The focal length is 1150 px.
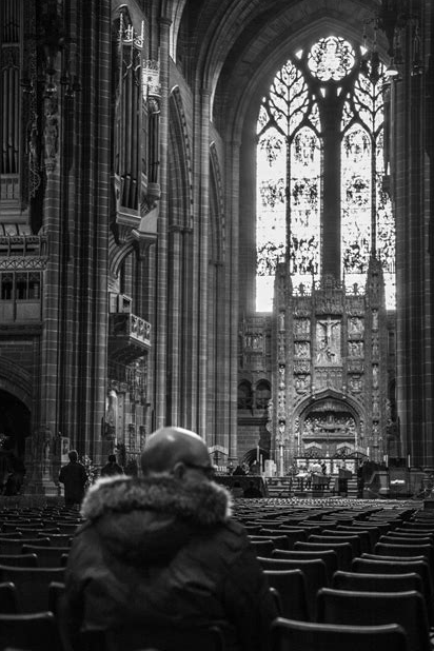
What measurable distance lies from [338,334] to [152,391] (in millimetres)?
13325

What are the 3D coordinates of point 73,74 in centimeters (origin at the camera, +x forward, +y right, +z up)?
(3505, -439, 766)

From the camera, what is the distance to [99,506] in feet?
15.2

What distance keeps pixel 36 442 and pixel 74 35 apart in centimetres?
1289

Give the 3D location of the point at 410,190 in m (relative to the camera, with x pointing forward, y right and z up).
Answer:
(36.57, 6.17, 4.32)

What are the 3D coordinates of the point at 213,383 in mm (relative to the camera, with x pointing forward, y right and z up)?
(57293, -184, -2924)

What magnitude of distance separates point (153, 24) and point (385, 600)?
146 ft

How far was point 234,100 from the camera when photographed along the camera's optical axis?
61718 mm

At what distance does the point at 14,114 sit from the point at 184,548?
3281 centimetres

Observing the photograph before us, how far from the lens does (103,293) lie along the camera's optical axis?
3653 centimetres

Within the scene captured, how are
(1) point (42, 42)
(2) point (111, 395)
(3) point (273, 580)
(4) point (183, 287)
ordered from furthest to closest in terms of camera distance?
(4) point (183, 287) > (2) point (111, 395) > (1) point (42, 42) > (3) point (273, 580)

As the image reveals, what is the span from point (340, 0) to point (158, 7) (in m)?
15.2

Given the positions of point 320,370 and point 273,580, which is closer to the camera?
point 273,580

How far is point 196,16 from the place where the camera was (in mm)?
55123

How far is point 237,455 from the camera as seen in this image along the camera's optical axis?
189 ft

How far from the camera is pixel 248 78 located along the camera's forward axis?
6176 centimetres

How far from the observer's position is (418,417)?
35.6m

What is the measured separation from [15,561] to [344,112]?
56637 mm

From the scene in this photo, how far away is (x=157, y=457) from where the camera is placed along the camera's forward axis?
470cm

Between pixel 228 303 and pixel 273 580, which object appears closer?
pixel 273 580

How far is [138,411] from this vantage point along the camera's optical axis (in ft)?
146

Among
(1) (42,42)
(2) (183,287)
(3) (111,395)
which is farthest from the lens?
(2) (183,287)

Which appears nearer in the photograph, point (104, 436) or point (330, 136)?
point (104, 436)
